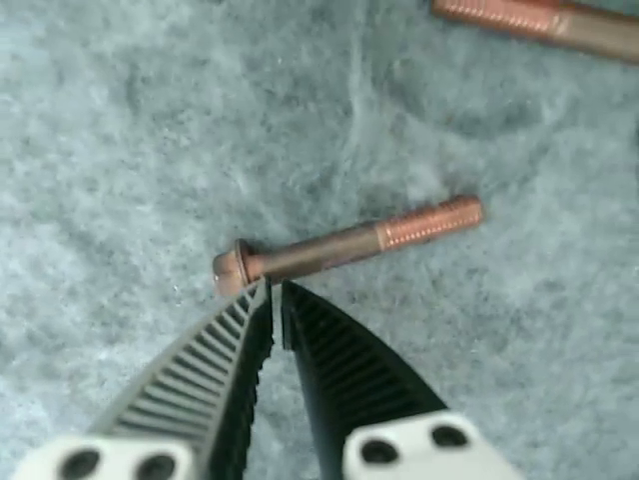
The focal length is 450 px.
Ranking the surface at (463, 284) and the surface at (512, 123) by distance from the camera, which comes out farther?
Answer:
the surface at (463, 284)
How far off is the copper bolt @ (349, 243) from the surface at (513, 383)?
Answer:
approx. 0.089 m
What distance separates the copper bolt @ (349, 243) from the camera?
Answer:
approx. 0.133 m
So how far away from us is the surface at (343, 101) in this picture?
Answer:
approx. 0.119 m
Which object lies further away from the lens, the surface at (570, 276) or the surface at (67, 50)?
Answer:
the surface at (570, 276)
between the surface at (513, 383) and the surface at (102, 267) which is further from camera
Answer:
the surface at (513, 383)
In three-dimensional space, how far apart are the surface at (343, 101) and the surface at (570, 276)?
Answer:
approx. 0.093 m
